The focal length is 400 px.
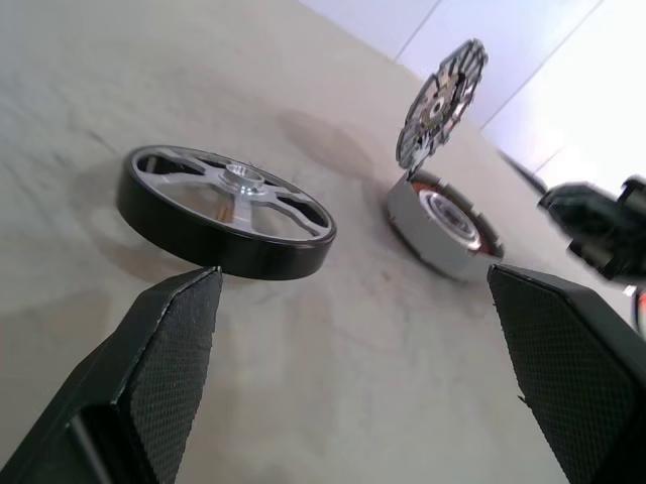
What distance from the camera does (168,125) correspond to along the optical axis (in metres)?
0.188

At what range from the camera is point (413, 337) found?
0.183 m

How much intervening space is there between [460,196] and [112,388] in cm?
27.3

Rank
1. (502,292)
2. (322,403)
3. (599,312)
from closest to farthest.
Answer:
(599,312) → (502,292) → (322,403)

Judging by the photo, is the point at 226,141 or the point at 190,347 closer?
the point at 190,347

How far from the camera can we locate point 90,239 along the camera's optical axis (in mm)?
124

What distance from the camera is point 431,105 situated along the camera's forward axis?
0.764 ft

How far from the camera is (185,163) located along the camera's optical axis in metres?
0.144

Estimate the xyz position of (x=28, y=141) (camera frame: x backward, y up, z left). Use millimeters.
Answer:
(-135, 37, 101)

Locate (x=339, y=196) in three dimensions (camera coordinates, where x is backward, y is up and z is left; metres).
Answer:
(-0.239, 0.031, -0.011)

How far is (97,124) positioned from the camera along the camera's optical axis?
0.529 feet

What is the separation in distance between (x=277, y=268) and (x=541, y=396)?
0.262 ft

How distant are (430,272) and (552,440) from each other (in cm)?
16.6

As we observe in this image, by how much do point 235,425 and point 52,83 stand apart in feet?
0.515

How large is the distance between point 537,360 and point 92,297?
114 mm

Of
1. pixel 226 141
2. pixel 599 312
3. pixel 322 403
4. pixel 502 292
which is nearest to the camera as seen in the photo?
pixel 599 312

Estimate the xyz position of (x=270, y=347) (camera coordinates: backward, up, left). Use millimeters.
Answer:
(-133, -34, 17)

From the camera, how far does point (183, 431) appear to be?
0.078 m

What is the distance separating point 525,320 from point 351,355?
3.15 inches

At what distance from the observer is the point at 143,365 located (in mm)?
62

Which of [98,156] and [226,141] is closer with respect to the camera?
[98,156]

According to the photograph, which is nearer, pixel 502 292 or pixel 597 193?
pixel 502 292

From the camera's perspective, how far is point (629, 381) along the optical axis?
0.187 feet
